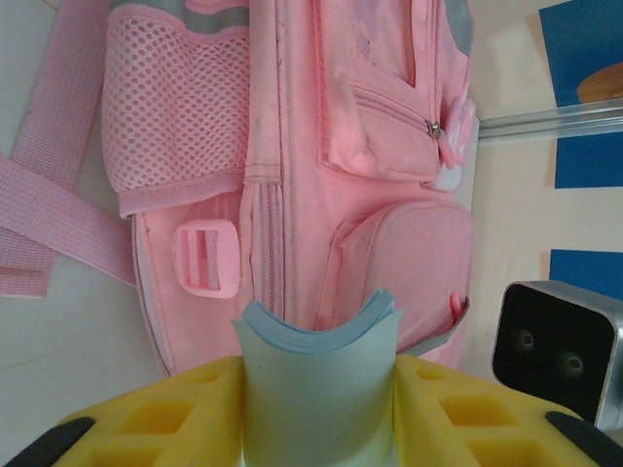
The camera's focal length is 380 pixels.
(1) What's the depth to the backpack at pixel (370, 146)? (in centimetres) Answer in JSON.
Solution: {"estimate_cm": 18.4}
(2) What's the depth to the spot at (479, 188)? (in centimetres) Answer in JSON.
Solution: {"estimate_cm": 75.7}
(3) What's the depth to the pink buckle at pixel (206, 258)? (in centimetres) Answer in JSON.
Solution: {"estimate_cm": 16.5}
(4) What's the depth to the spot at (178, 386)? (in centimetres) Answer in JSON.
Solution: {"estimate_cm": 7.4}
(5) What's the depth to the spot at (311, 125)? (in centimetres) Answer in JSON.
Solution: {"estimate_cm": 16.6}
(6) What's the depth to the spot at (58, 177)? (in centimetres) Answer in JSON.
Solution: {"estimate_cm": 16.7}
